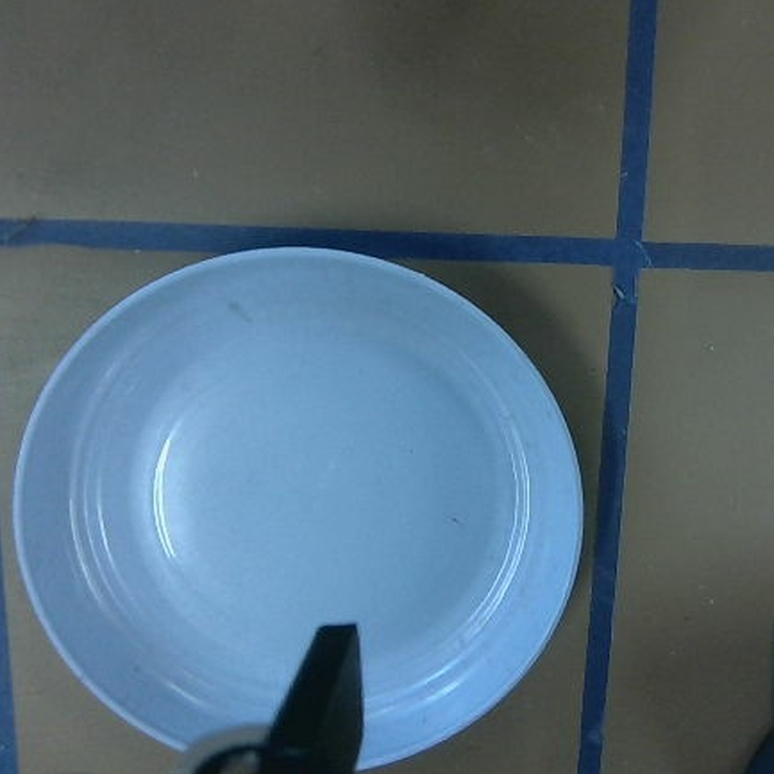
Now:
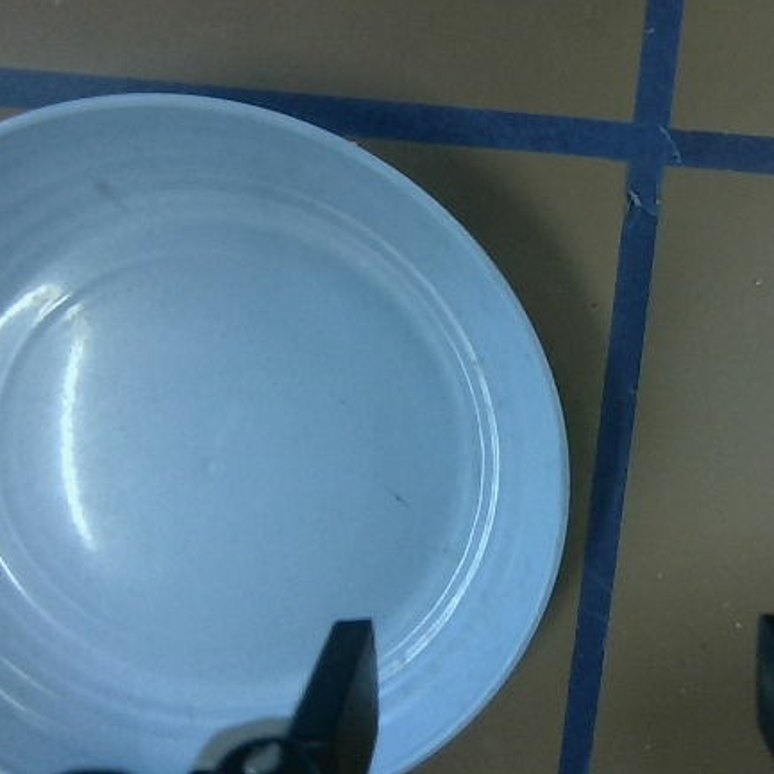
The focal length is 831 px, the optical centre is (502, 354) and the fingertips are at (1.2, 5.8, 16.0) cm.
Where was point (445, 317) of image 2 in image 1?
[485, 386]
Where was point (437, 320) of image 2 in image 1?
[479, 389]
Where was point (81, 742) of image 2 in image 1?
[223, 716]
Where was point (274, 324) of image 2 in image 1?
[359, 397]
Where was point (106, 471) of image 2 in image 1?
[238, 512]
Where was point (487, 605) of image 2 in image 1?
[524, 595]
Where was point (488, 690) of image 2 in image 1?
[530, 659]
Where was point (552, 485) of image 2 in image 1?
[569, 504]
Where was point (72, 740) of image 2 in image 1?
[218, 715]
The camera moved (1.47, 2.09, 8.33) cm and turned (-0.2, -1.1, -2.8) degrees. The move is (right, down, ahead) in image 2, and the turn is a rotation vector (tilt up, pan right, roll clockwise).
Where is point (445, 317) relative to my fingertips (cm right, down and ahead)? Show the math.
In image 1: (485, 386)
Lens distortion: small
Without the rotation = (485, 386) rotated by (0.2, 1.1, 2.8) degrees = (499, 383)
Parallax in y = 383 - 317 = 66 px
Pixels from centre = 383 - 354 = 29 px
Depth = (focal length · move down - pixels from centre · move ahead) / parallax = (831 · 2.09 - 29 · 8.33) / 66 = (1736.79 - 241.57) / 66 = 1495.22 / 66 = 22.7 cm
Right of the camera = (x - centre x) · depth / focal length = (445 - 502) · 22.7 / 831 = -1.6 cm
Down from the camera = (y - centre y) · depth / focal length = (317 - 354) · 22.7 / 831 = -1.0 cm
Offset = (right, down, depth) - fingertips = (-1.6, -1.0, 22.7) - (1.2, 5.8, 16.0) = (-2.8, -6.8, 6.7) cm
If I closed now, would that point be between the fingertips? no
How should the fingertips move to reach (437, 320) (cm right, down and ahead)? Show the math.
In image 1: (479, 389)
Lens distortion: small
Without the rotation = (479, 389) rotated by (0.2, 1.1, 2.8) degrees = (493, 385)
Parallax in y = 385 - 320 = 65 px
Pixels from centre = 385 - 354 = 31 px
Depth = (focal length · move down - pixels from centre · move ahead) / parallax = (831 · 2.09 - 31 · 8.33) / 65 = (1736.79 - 258.23) / 65 = 1478.56 / 65 = 22.7 cm
Right of the camera = (x - centre x) · depth / focal length = (437 - 502) · 22.7 / 831 = -1.8 cm
Down from the camera = (y - centre y) · depth / focal length = (320 - 354) · 22.7 / 831 = -0.9 cm
Offset = (right, down, depth) - fingertips = (-1.8, -0.9, 22.7) - (1.2, 5.8, 16.0) = (-3.0, -6.7, 6.7) cm
If I closed now, would that point be between the fingertips? no
